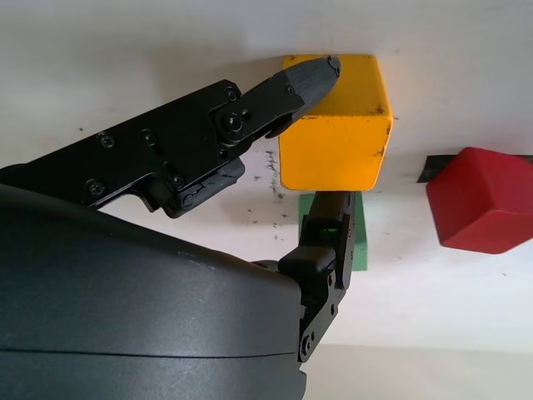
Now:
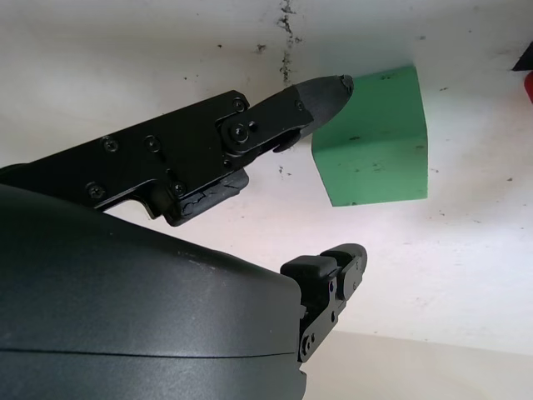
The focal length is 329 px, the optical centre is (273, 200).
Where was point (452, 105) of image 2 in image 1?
[386, 199]
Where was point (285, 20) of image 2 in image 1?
[271, 165]
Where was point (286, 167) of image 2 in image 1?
[280, 237]
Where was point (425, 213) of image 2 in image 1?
[386, 258]
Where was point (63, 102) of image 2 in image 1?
[119, 209]
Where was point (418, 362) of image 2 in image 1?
[415, 368]
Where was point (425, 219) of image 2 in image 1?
[388, 261]
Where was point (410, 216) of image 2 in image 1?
[376, 260]
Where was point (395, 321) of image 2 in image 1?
[385, 334]
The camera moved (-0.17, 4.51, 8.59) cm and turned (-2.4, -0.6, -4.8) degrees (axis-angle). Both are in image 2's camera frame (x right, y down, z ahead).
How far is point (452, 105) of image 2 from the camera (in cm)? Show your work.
Same point in image 1: (386, 199)
Lens distortion: small
With the camera's turn undone = (386, 199) rotated by (2.4, 0.6, 4.8) degrees = (390, 195)
Parallax in y = 195 - 105 = 90 px
Pixels from centre = 195 - 200 = -5 px
Depth = (focal length × move down - pixels from centre × move ahead) / parallax = (329 × 4.51 - (-5) × 8.59) / 90 = (1483.79 - (-42.95)) / 90 = 1526.74 / 90 = 17.0 cm
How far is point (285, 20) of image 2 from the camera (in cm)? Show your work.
Same point in image 1: (271, 165)
Lens distortion: small
With the camera's turn undone = (271, 165) rotated by (2.4, 0.6, 4.8) degrees = (278, 151)
Parallax in y = 151 - 20 = 131 px
Pixels from centre = 151 - 200 = -49 px
Depth = (focal length × move down - pixels from centre × move ahead) / parallax = (329 × 4.51 - (-49) × 8.59) / 131 = (1483.79 - (-420.91)) / 131 = 1904.7 / 131 = 14.5 cm
